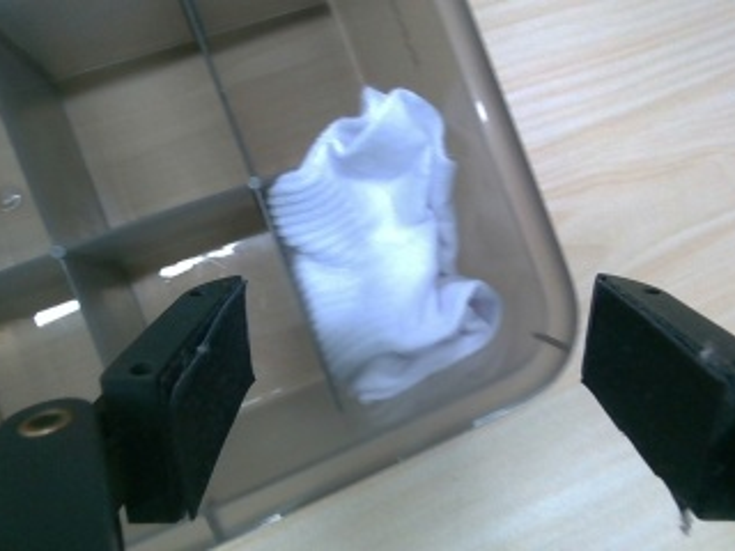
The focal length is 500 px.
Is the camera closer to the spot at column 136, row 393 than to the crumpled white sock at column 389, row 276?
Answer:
Yes.
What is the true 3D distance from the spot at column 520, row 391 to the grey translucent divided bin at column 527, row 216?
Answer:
Around 0.044 metres.
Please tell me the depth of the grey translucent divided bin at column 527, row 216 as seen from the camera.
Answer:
Around 0.128 metres.
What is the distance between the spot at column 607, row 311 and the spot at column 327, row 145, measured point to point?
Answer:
Around 0.087 metres.
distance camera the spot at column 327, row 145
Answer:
Around 0.142 metres.
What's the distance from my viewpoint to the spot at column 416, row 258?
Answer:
Around 0.152 metres.
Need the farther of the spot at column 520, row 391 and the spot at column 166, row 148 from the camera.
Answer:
The spot at column 166, row 148.
